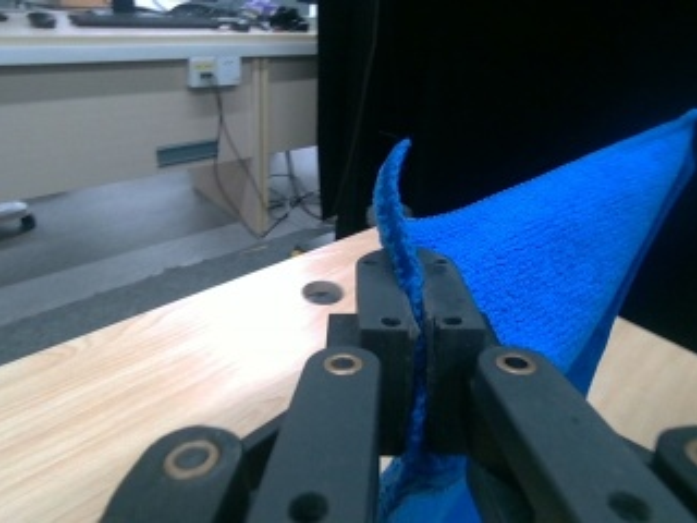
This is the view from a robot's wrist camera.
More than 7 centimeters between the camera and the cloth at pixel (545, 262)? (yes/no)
yes

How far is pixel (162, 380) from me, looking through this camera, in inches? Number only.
16.7

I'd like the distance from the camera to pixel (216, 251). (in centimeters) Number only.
172.9

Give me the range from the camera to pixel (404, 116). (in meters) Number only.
1.584

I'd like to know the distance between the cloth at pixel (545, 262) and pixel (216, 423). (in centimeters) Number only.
31.8

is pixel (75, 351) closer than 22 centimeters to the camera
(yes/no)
no

